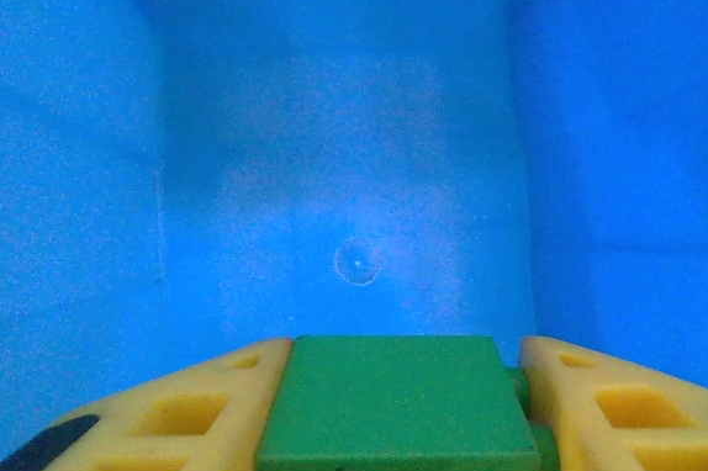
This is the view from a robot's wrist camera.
Straight-line range from the fingertips to the green lego at column 395, row 400: 21 mm.
